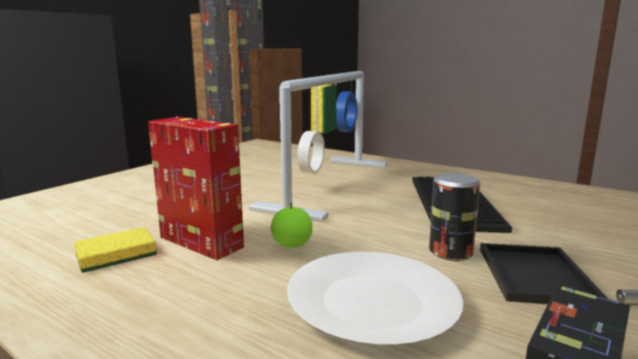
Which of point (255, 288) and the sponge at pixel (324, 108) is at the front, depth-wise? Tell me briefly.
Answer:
Point (255, 288) is in front.
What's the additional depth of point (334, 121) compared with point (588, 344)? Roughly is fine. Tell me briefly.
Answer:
66 centimetres.
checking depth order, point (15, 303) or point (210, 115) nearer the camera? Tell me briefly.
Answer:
Point (15, 303) is in front.
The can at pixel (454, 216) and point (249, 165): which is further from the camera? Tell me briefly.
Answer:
point (249, 165)
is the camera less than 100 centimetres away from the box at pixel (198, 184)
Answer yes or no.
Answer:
Yes.
